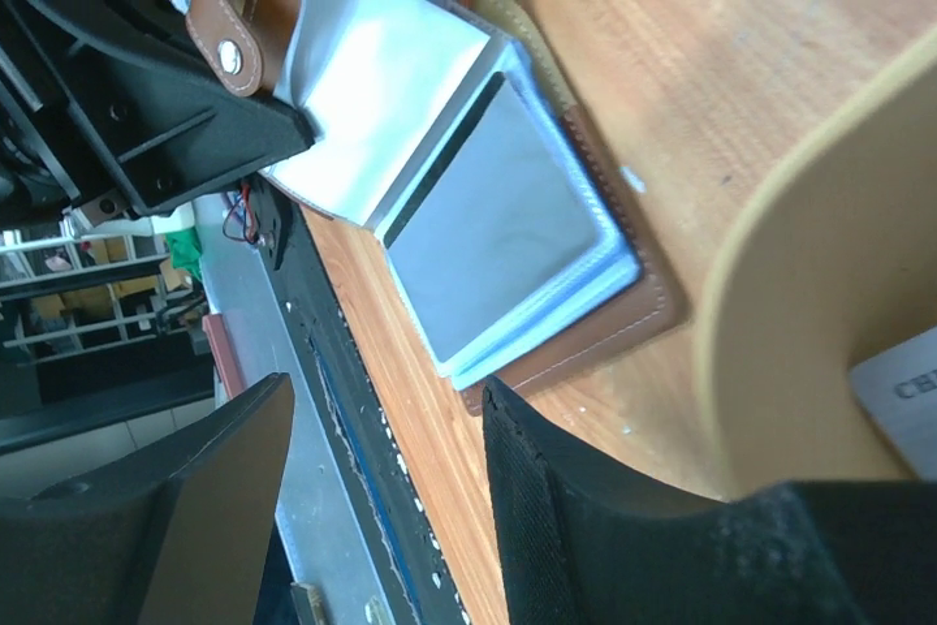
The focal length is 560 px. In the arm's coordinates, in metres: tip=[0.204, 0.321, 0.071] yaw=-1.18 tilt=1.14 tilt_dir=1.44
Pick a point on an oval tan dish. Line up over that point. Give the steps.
Oval tan dish: pixel (837, 274)
Where the gripper would land: (529, 344)
Gap right in the image ≈ 0.083 m
Gap up in the image ≈ 0.052 m
Image right, in the arm's axes = (cos(yaw), sin(yaw)) = (cos(-1.18), sin(-1.18)) = (0.381, -0.925)
Image up, in the arm's axes = (-sin(yaw), cos(yaw)) = (0.925, 0.381)
Move = gap right × image right + gap up × image up = 0.083 × (0.381, -0.925) + 0.052 × (0.925, 0.381) = (0.080, -0.057) m
Target = tip + move = (0.204, 0.321) + (0.080, -0.057) = (0.284, 0.264) m
Distance to move = √(0.080² + (-0.057)²) = 0.098 m
Lined up before the move (within 0.02 m)? 0.098 ≥ 0.02, so no
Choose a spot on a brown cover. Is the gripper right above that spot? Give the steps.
Brown cover: pixel (642, 313)
Where the gripper would land: (529, 344)
Gap right in the image ≈ 0.034 m
Gap up in the image ≈ 0.023 m
Image right, in the arm's axes = (cos(yaw), sin(yaw)) = (cos(-1.18), sin(-1.18)) = (0.381, -0.925)
Image up, in the arm's axes = (-sin(yaw), cos(yaw)) = (0.925, 0.381)
Move = gap right × image right + gap up × image up = 0.034 × (0.381, -0.925) + 0.023 × (0.925, 0.381) = (0.034, -0.023) m
Target = tip + move = (0.204, 0.321) + (0.034, -0.023) = (0.238, 0.298) m
Distance to move = √(0.034² + (-0.023)²) = 0.041 m
Lined up (within 0.02 m)? 0.041 ≥ 0.02, so no
